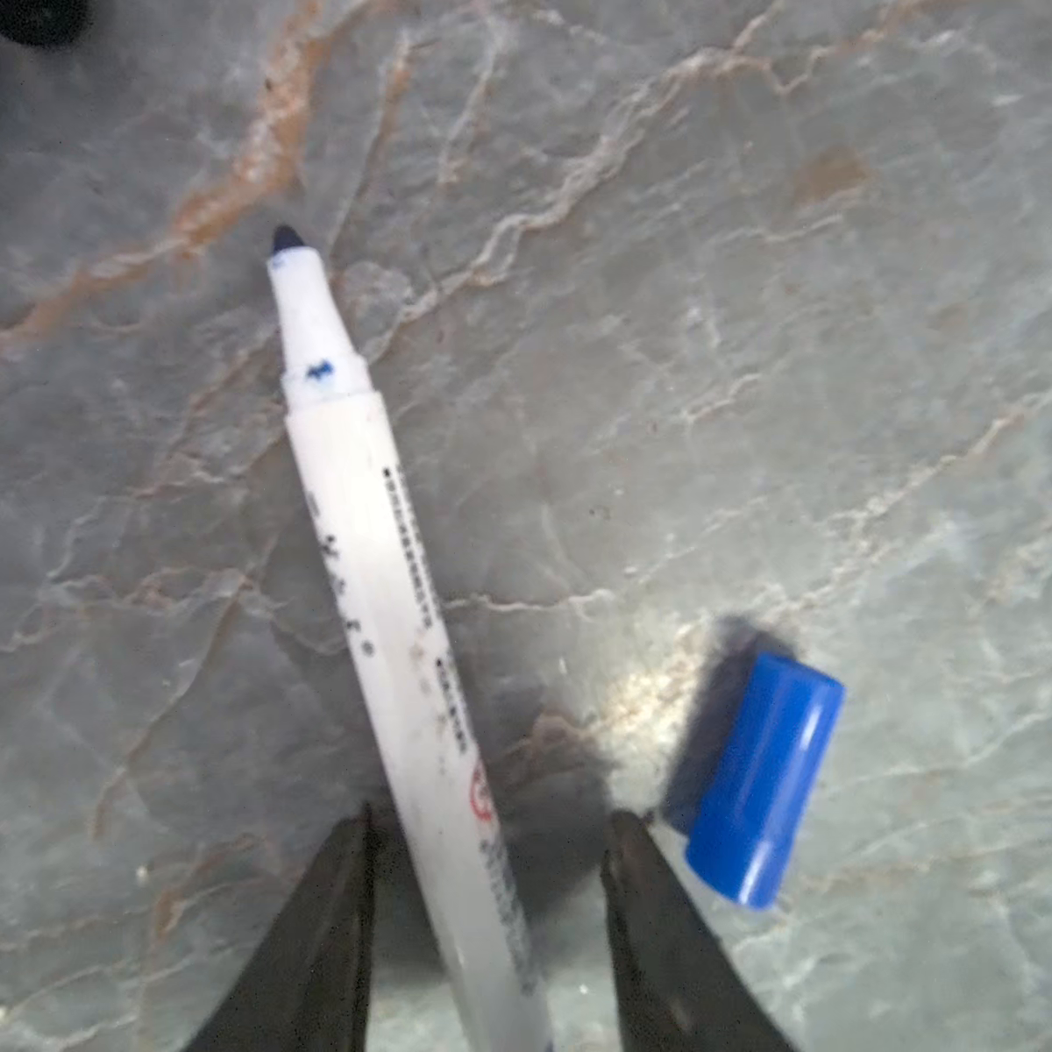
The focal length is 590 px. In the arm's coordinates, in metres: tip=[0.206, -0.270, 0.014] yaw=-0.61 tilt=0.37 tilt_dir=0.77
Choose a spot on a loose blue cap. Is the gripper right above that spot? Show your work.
Loose blue cap: pixel (750, 784)
Going straight down, the gripper lands at: (469, 860)
Gap right in the picture ≈ 0.042 m
Gap up in the picture ≈ 0.013 m
Picture right, in the arm's axes = (cos(yaw), sin(yaw)) = (cos(-0.61), sin(-0.61)) = (0.820, -0.573)
Picture up, in the arm's axes = (-sin(yaw), cos(yaw)) = (0.573, 0.820)
Move = gap right × picture right + gap up × picture up = 0.042 × (0.820, -0.573) + 0.013 × (0.573, 0.820) = (0.042, -0.013) m
New position = tip + move = (0.206, -0.270) + (0.042, -0.013) = (0.248, -0.283) m
Distance to move = √(0.042² + (-0.013)²) = 0.044 m
Lined up (within 0.02 m)? 0.044 ≥ 0.02, so no
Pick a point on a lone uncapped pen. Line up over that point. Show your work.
Lone uncapped pen: pixel (395, 619)
Going straight down, the gripper lands at: (469, 860)
Gap right in the picture ≈ -0.011 m
Gap up in the picture ≈ 0.039 m
Picture right, in the arm's axes = (cos(yaw), sin(yaw)) = (cos(-0.61), sin(-0.61)) = (0.820, -0.573)
Picture up, in the arm's axes = (-sin(yaw), cos(yaw)) = (0.573, 0.820)
Move = gap right × picture right + gap up × picture up = -0.011 × (0.820, -0.573) + 0.039 × (0.573, 0.820) = (0.013, 0.038) m
New position = tip + move = (0.206, -0.270) + (0.013, 0.038) = (0.219, -0.232) m
Distance to move = √(0.013² + 0.038²) = 0.040 m
Lined up already (within 0.02 m)? 0.040 ≥ 0.02, so no
